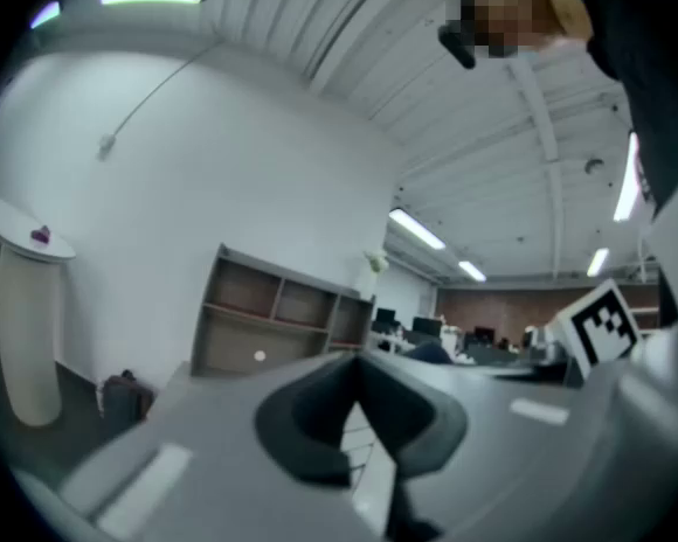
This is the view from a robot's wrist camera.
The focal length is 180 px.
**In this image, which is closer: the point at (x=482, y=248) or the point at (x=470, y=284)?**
point at (x=482, y=248)

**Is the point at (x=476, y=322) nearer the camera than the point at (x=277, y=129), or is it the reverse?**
point at (x=277, y=129)

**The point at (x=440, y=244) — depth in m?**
2.56

